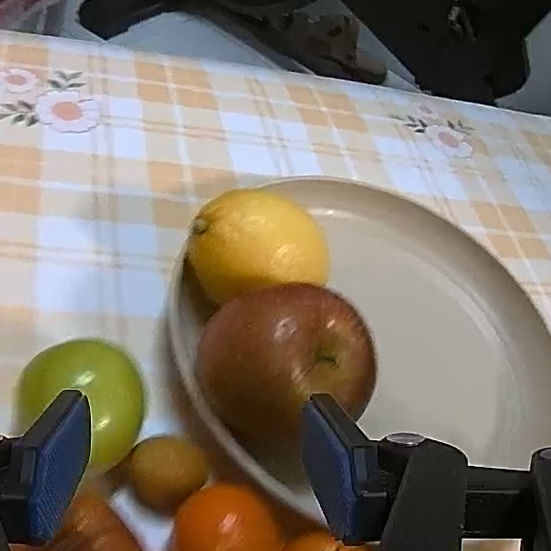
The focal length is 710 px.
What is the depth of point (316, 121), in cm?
44.7
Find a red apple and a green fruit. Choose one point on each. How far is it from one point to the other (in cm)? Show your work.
Red apple: at (282, 345), depth ~ 23.1 cm
Green fruit: at (93, 366), depth ~ 23.0 cm
Difference in the image plane ~ 6.3 cm
Depth difference = 23.1 - 23.0 = 0.1 cm
Total distance = sqrt(difference in the image plane**2 + depth difference**2) = sqrt(6.3**2 + 0.1**2) = 6.3 cm
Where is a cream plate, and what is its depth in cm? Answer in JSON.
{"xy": [471, 370], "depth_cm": 32.3}
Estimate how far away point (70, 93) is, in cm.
40.1
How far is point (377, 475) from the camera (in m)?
0.109
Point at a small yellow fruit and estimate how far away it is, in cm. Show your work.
Position in the image: (251, 238)
Edges: (186, 254), (320, 230)
Apparent size = sqrt((320 - 186)**2 + (254 - 230)**2) = 136 px
Actual size ~ 5.6 cm
Depth = focal length * actual size / apparent size = 710 * 5.6 / 136 = 29.2 cm
